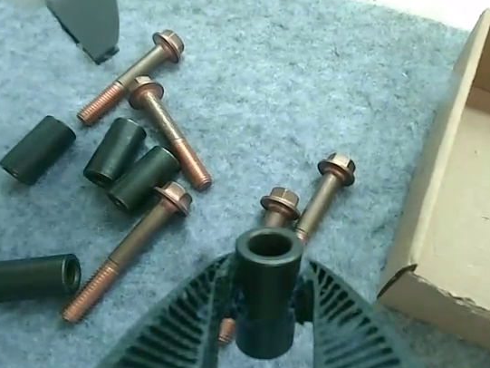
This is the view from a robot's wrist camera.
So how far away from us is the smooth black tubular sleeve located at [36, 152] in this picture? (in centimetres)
20.5

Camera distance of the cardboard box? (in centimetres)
19.6

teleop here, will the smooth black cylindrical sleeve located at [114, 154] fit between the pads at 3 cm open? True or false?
True.

